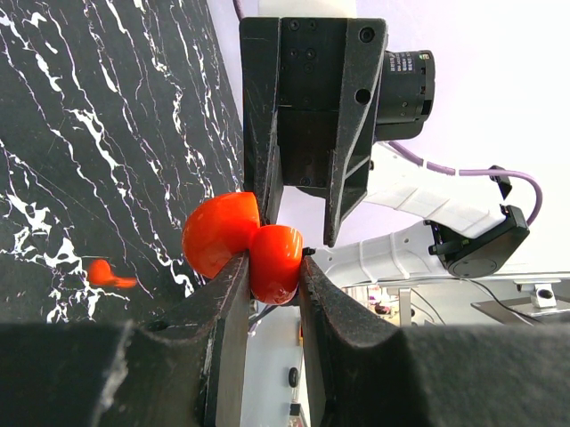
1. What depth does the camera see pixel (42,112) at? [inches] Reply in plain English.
Seen from the camera, pixel (42,112) lies at a depth of 10.4in.
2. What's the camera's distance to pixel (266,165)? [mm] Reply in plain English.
From the lens, pixel (266,165) is about 175mm away.
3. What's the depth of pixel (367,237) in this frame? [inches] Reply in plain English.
The depth of pixel (367,237) is 34.3in.
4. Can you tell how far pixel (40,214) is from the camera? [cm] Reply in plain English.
The distance from the camera to pixel (40,214) is 25.4cm.
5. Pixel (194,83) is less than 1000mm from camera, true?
yes
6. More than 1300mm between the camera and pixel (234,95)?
no
